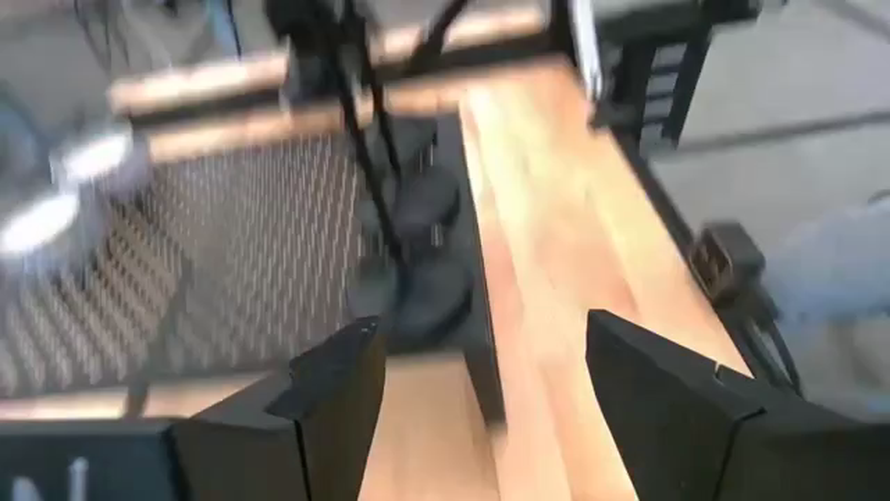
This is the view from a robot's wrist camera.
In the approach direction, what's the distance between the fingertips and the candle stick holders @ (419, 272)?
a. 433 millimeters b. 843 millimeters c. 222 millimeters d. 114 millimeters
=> d
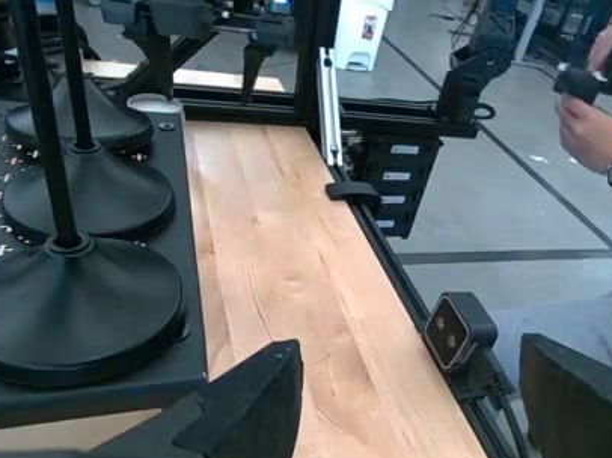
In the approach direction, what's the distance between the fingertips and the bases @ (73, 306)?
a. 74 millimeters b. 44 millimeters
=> b
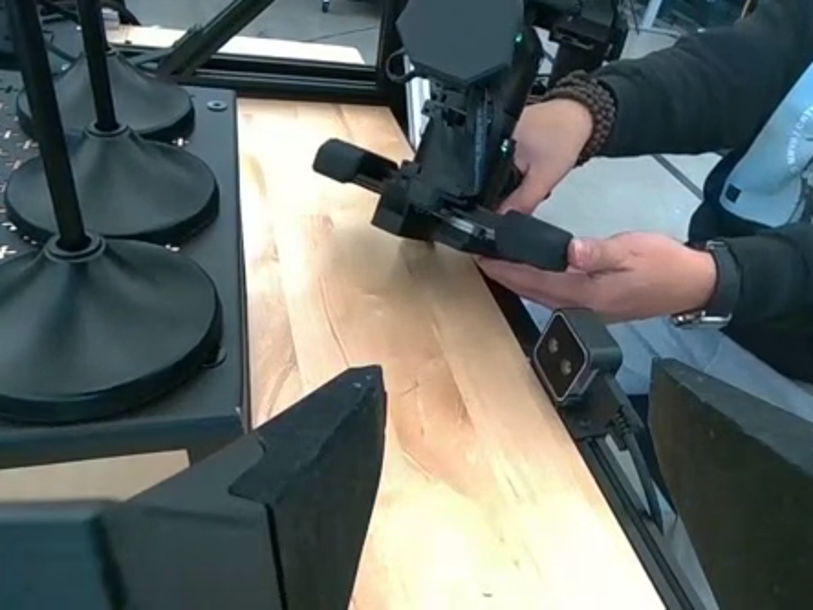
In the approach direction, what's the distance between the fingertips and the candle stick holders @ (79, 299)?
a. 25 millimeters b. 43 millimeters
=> b
